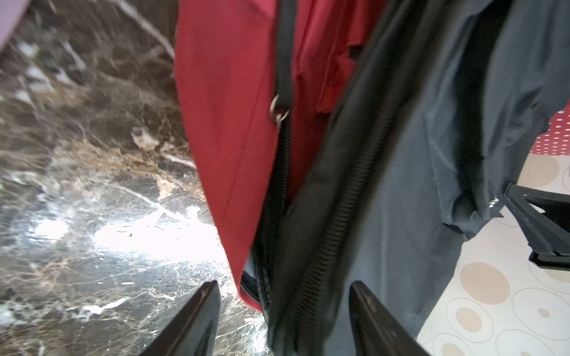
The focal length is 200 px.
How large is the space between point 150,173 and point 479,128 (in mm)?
269

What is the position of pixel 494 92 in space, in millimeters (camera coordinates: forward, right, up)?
(157, 168, 63)

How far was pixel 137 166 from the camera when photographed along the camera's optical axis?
14.3 centimetres

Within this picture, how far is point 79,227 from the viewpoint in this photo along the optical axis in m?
0.133

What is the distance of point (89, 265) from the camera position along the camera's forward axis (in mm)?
140

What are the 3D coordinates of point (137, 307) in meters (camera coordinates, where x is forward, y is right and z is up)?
(0.164, -0.121, -0.101)

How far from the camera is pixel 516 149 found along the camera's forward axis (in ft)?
0.791

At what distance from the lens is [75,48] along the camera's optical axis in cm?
11.4

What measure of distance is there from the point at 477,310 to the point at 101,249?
0.889 metres

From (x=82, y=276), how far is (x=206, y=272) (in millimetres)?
87

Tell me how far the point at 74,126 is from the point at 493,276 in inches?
36.26

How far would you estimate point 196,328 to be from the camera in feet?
0.231

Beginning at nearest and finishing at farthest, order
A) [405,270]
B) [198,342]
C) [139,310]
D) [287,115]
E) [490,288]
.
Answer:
[198,342]
[287,115]
[139,310]
[405,270]
[490,288]

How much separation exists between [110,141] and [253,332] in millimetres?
242

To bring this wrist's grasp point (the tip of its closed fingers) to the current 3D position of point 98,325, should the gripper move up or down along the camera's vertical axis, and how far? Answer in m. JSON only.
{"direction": "down", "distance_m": 0.056}

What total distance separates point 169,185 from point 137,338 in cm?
12.9

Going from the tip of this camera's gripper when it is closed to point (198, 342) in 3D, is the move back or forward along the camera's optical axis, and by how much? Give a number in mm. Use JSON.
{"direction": "back", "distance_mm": 20}

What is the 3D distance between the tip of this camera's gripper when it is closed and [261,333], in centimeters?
20.8

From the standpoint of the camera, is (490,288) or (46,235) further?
(490,288)

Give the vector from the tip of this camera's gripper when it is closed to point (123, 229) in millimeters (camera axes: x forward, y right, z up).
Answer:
(51, -118, 15)

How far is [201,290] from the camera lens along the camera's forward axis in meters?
0.085

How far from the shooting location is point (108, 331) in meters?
0.157

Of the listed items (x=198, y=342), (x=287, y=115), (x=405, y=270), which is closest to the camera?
(x=198, y=342)

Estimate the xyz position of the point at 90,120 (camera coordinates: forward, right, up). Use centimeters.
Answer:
(12.4, -12.0, 3.4)

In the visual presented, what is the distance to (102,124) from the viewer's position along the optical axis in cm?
12.8

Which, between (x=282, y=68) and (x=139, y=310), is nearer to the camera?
(x=282, y=68)

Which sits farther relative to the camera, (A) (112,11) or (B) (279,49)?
(A) (112,11)
